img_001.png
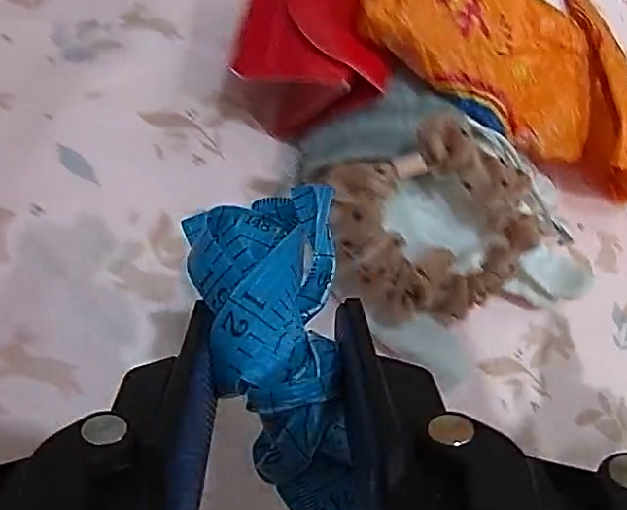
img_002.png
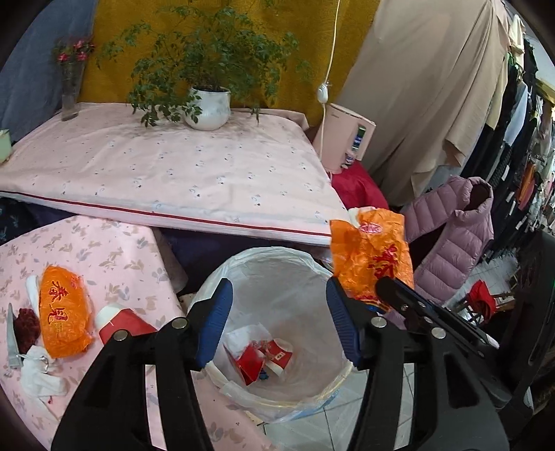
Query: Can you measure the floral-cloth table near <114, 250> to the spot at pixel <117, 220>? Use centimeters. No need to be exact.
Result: My estimate is 7 cm.
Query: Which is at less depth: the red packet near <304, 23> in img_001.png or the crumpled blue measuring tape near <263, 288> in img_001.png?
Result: Closer: the crumpled blue measuring tape
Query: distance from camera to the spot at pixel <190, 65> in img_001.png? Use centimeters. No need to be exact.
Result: About 24 cm from the camera.
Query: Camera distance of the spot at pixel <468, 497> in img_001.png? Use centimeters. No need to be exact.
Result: Its depth is about 7 cm.
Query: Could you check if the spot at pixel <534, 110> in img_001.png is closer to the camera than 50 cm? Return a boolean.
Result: true
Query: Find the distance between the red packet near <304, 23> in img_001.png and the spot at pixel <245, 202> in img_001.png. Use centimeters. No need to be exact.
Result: About 7 cm apart.
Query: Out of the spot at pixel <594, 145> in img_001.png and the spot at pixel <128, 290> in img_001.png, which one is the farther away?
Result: The spot at pixel <594, 145> in img_001.png, I'd say.
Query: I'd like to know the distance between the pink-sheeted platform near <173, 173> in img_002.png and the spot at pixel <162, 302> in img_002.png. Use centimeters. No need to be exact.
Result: About 29 cm.
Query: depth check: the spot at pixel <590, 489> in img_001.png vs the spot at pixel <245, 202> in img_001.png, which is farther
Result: My answer is the spot at pixel <245, 202> in img_001.png.
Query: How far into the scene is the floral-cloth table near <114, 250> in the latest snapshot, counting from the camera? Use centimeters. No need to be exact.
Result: Roughly 28 cm.
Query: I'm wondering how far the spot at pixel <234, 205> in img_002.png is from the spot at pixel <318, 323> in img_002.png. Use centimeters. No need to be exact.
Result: Just about 28 cm.
